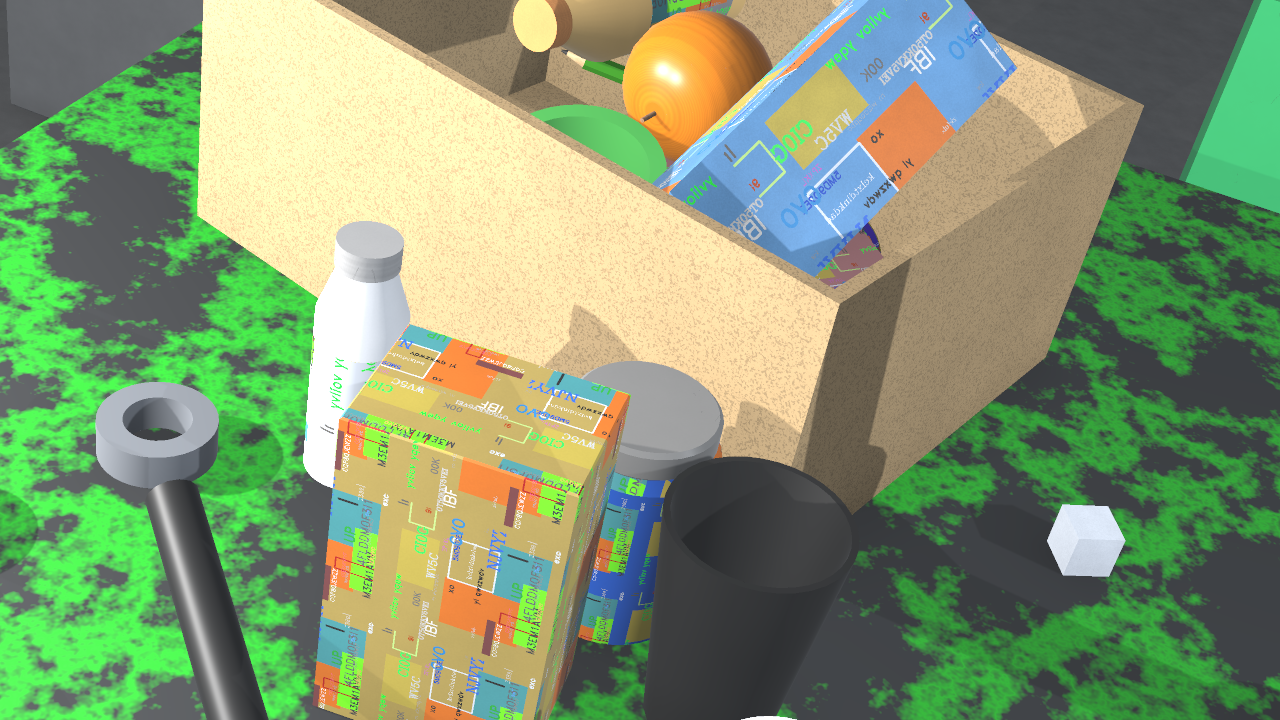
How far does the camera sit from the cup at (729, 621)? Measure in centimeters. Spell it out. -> Sixty-eight centimetres
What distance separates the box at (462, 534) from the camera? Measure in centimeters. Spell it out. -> Sixty-five centimetres
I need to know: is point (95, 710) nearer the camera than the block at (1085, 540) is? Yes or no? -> Yes
